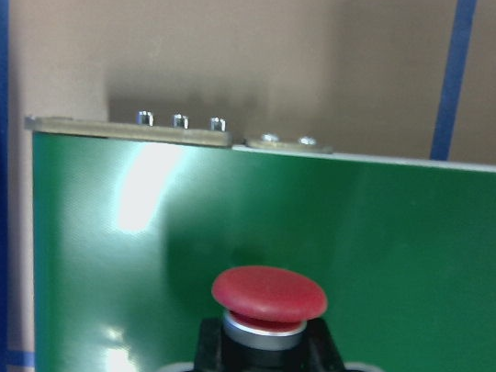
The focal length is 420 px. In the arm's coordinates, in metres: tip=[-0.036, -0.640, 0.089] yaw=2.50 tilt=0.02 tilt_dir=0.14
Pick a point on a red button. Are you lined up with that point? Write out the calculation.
Red button: pixel (268, 296)
Going straight down, the gripper lands at: (268, 343)
Gap right in the image: about -0.001 m
Gap up in the image: about 0.023 m
Image right, in the arm's axes = (cos(yaw), sin(yaw)) = (cos(2.50), sin(2.50)) = (-0.801, 0.598)
Image up, in the arm's axes = (-sin(yaw), cos(yaw)) = (-0.598, -0.801)
Move = gap right * image right + gap up * image up = -0.001 * (-0.801, 0.598) + 0.023 * (-0.598, -0.801) = (-0.013, -0.019) m
Target = tip + move = (-0.036, -0.640) + (-0.013, -0.019) = (-0.049, -0.659) m
Length of the move = sqrt((-0.013)^2 + (-0.019)^2) = 0.023 m
Lined up (within 0.02 m)? 0.023 >= 0.02, so no
